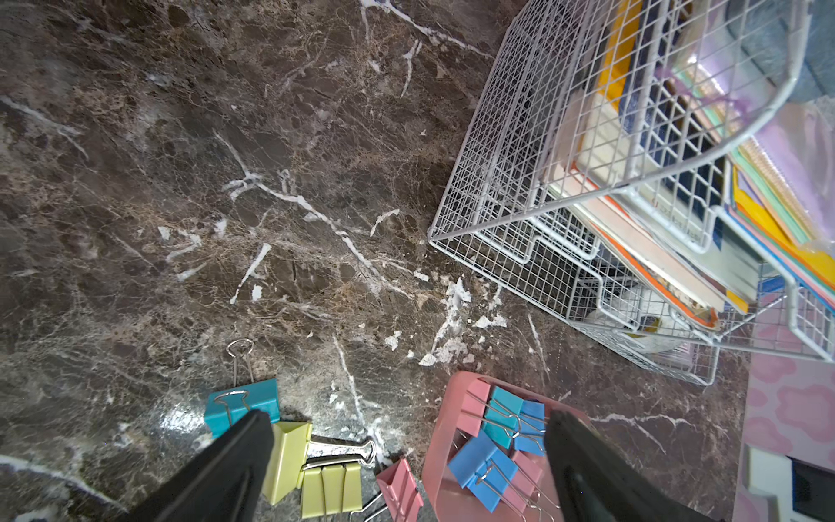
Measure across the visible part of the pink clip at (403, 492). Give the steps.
Physical span ≈ 3.3 cm
Edges: (385, 500), (416, 487)
Span in the image = √((416 − 385)² + (500 − 487)²) = 34 px
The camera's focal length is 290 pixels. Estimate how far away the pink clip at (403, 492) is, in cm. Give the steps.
Distance = focal length × physical span / span in the image = 290 × 3.3 / 34 = 28.1 cm
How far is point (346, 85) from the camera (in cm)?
29.7
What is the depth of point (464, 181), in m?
0.334
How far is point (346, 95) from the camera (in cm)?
29.7
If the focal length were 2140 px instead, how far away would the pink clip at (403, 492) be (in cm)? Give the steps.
Distance = focal length × physical span / span in the image = 2140 × 3.3 / 34 = 207.7 cm
